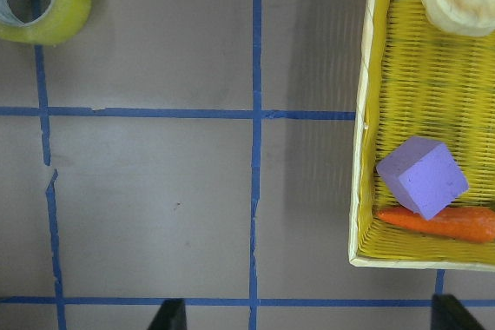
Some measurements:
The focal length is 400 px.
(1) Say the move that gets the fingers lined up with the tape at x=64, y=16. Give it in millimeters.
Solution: Left by 235 millimetres / up by 180 millimetres.
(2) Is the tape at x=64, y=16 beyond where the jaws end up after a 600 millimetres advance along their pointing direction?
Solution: No.
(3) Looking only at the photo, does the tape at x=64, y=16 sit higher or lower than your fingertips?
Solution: Higher.
